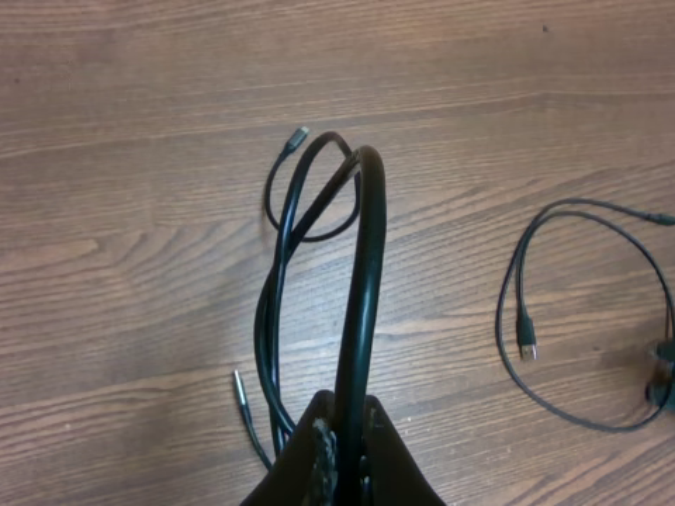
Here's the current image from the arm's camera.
Operator: The spot at pixel (542, 58) — depth? No need to be exact.
Robot: around 54 centimetres
Operator: the depth at the spot at pixel (176, 449)? No need to be exact.
Robot: around 36 centimetres
Operator: Depth reading at the spot at pixel (523, 156)? No need to be exact.
Robot: around 50 centimetres
Operator: the depth at the spot at pixel (459, 183)? No need to be exact.
Robot: around 47 centimetres
Operator: Is the spot at pixel (620, 333) less than 20 centimetres out from the lens?
Robot: nope
